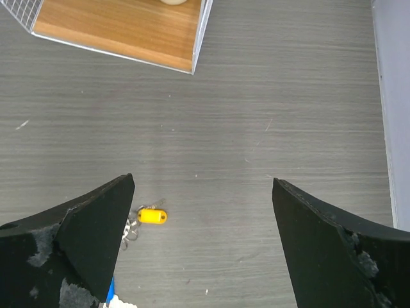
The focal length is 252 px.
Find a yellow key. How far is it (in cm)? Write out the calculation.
Pixel: (152, 216)
Opposite edges: (137, 215), (167, 217)
Size in pixels = sqrt((167 - 137)**2 + (217 - 215)**2) = 30 px
Real size ~ 5.0 cm
Distance = focal length * real size / size in pixels = 252 * 5.0 / 30 = 42.0 cm
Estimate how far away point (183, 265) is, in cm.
41.7
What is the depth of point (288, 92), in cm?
48.5
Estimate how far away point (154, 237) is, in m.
0.419
